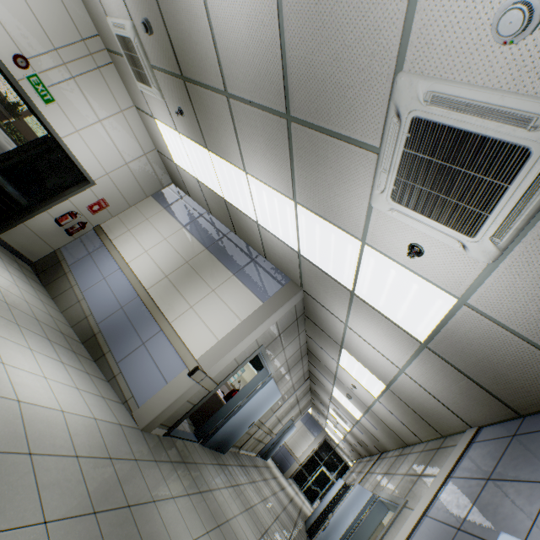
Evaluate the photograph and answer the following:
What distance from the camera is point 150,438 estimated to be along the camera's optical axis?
3.96m

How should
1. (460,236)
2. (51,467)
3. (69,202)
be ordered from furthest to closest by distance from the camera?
(69,202)
(51,467)
(460,236)

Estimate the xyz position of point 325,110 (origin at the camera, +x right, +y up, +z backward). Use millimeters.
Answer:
(443, 1275, -2164)

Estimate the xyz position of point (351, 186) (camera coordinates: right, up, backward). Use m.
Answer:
(0.74, 0.76, -2.44)

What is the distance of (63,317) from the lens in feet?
17.0

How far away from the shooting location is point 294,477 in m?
17.5

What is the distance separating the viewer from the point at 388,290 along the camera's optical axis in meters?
2.97

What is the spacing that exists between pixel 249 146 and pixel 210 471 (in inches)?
228

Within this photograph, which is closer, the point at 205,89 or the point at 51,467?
the point at 51,467

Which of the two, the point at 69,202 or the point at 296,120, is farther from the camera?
the point at 69,202

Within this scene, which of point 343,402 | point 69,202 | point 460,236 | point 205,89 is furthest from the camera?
point 343,402

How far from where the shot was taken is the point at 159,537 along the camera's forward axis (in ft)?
8.67

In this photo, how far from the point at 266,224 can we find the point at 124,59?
3857mm

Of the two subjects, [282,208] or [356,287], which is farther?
[282,208]

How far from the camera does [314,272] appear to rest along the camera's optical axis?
13.5 feet

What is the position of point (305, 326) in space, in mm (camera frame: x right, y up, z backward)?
(806, -1312, -6219)

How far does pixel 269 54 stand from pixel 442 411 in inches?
183

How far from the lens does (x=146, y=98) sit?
5047 millimetres

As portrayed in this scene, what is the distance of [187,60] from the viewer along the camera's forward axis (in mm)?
3225

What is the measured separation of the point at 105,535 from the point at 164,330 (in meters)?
2.87

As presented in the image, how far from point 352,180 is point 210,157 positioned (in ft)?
9.55

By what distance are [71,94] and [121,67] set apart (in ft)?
3.54

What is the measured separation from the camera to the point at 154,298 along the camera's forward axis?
5.24m
